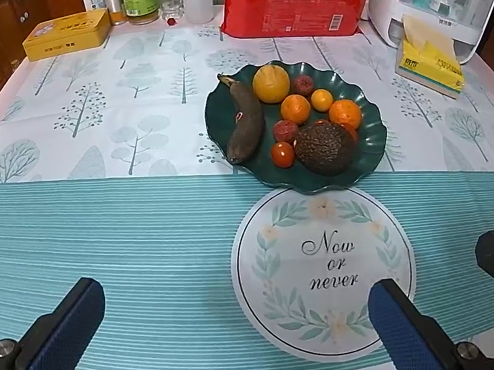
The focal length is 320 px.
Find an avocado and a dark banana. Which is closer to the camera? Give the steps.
Avocado: at (324, 148), depth ≈ 32.9 cm
Dark banana: at (245, 122), depth ≈ 37.2 cm
Depths: 32.9 < 37.2
Closer to the camera: avocado
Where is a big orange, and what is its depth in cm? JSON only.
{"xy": [270, 83], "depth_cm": 40.3}
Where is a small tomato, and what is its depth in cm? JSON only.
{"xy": [282, 154], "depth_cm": 35.9}
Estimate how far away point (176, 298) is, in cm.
29.0
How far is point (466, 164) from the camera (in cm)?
39.2
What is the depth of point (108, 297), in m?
0.288
